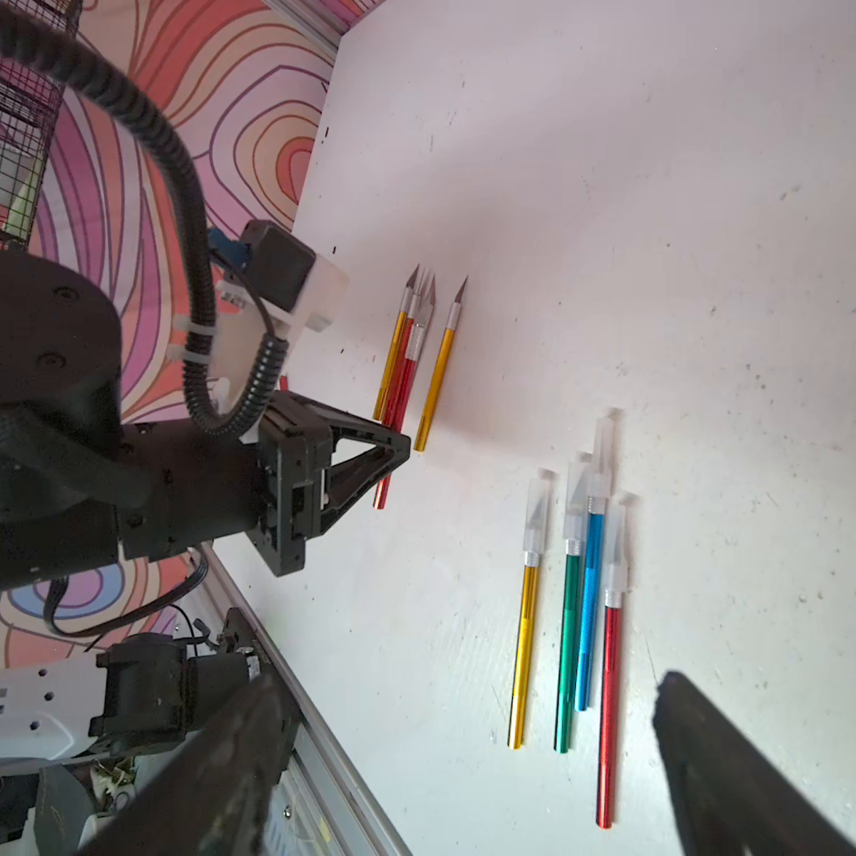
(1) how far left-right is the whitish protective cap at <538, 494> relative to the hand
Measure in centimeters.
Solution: Looks like 3.9 cm right.
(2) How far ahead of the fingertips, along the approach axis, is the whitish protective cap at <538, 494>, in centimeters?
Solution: Roughly 18.3 cm ahead of the tips.
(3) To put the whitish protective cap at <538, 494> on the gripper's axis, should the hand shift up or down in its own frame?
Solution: Go down.
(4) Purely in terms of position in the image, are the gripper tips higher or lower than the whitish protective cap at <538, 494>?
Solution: In the image, the gripper tips appear lower than the whitish protective cap at <538, 494>.
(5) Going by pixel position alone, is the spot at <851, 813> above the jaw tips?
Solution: No.
